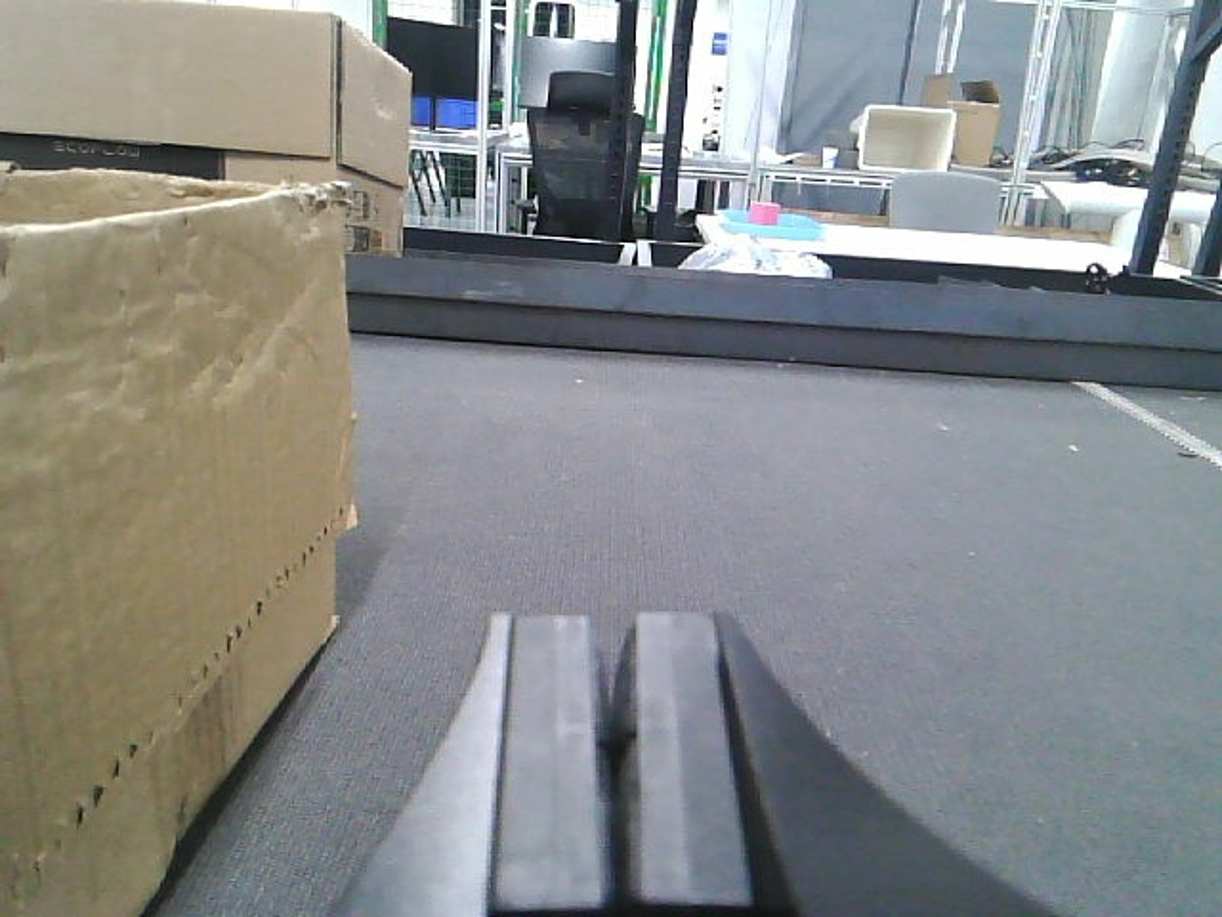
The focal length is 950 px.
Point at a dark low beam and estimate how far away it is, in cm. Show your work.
Location: (802, 316)
Edge pixels: (782, 359), (787, 279)
Span in pixels = √((787 - 782)² + (359 - 279)²) = 80 px
Real span ≈ 8.3 cm
Depth = focal length · real span / span in pixels = 950 · 8.3 / 80 = 98.6 cm
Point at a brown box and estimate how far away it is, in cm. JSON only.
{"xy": [163, 497], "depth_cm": 26.0}
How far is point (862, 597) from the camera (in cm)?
49.9
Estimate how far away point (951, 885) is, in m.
0.069
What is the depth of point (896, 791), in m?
0.357
